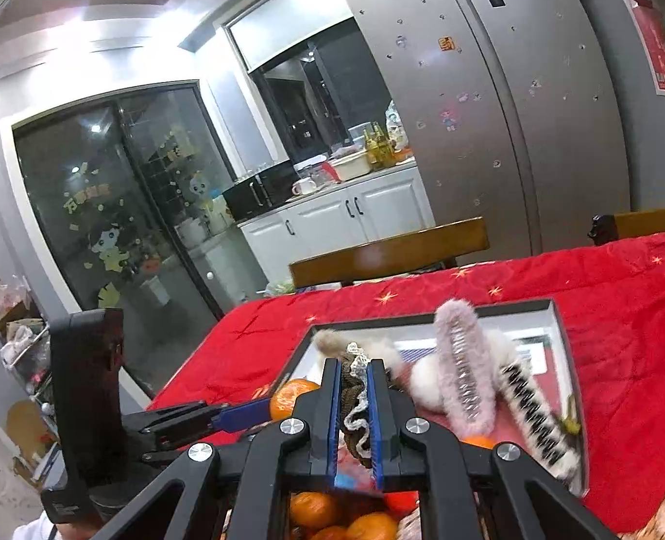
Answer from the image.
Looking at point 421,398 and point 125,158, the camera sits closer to point 421,398.
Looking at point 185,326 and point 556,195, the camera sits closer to point 556,195.
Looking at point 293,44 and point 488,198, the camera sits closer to point 488,198.
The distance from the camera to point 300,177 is 2.00 m.
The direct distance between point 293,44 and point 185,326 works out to 2.02 m.
